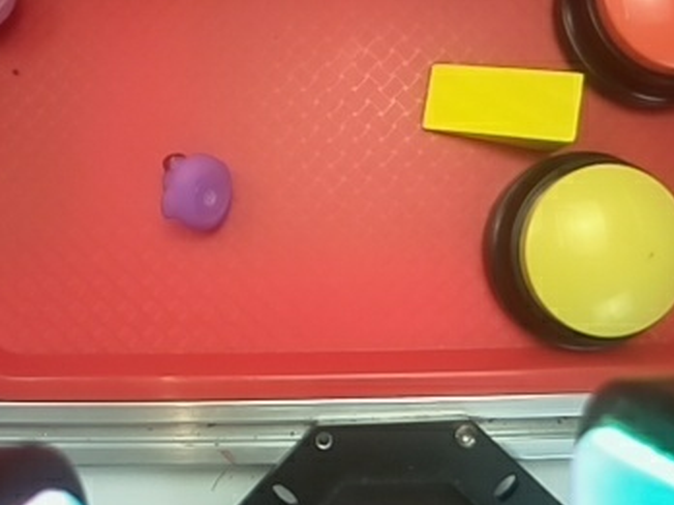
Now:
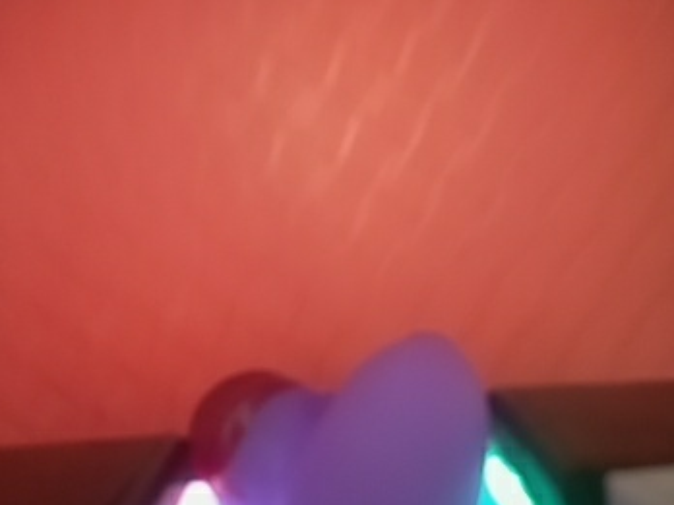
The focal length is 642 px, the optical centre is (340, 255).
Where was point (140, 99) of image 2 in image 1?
[182, 50]
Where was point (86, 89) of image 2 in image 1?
[165, 44]
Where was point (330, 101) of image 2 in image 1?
[246, 63]
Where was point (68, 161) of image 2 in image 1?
[155, 66]
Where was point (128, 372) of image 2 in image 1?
[159, 139]
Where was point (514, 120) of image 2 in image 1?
[309, 80]
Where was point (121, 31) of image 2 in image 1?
[181, 27]
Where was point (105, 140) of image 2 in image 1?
[168, 62]
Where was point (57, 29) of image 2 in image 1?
[160, 22]
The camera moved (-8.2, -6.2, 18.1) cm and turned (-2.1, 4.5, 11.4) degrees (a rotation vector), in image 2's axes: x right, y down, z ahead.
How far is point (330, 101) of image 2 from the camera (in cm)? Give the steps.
Same point in image 1: (246, 63)
Lens distortion: small
Without the rotation = (246, 63) rotated by (2.1, -4.5, -11.4) degrees = (153, 62)
Parallax in x = 153 - 330 = -177 px
Pixels from centre = 153 - 340 = -187 px
Depth = (focal length × move right - pixels from centre × move ahead) / parallax = (642 × (-8.2) - (-187) × 18.1) / (-177) = (-5264.4 - (-3384.7)) / (-177) = -1879.7 / (-177) = 10.6 cm
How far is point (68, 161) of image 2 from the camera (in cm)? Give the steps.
Same point in image 1: (155, 66)
Lens distortion: small
Without the rotation = (155, 66) rotated by (2.1, -4.5, -11.4) degrees = (59, 82)
Parallax in y = 82 - 161 = -79 px
Pixels from centre = 82 - 255 = -173 px
Depth = (focal length × move down - pixels from centre × move ahead) / parallax = (642 × (-6.2) - (-173) × 18.1) / (-79) = (-3980.4 - (-3131.3)) / (-79) = -849.1 / (-79) = 10.7 cm
